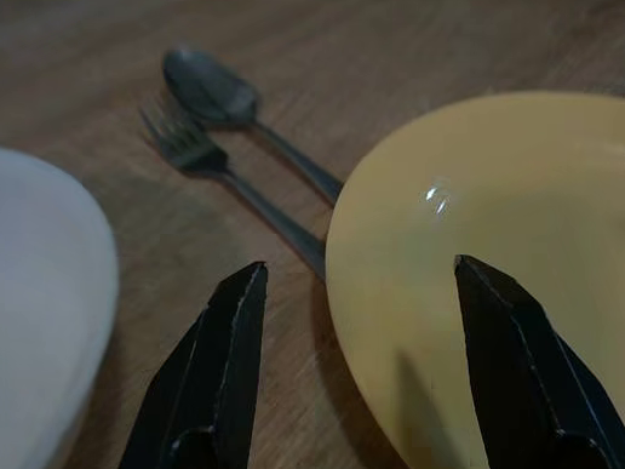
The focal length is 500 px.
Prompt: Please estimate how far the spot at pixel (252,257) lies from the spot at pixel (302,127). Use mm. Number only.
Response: 84

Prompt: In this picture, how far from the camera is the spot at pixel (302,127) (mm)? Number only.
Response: 237

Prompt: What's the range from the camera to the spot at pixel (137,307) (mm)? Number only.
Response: 168

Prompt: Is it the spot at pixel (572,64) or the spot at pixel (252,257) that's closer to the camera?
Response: spot at pixel (252,257)

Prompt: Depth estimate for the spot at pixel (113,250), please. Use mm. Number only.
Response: 132

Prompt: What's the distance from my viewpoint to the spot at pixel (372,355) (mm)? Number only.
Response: 142

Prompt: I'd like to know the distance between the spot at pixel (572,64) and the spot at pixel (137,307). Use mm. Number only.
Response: 261

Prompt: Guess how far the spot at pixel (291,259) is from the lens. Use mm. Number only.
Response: 180

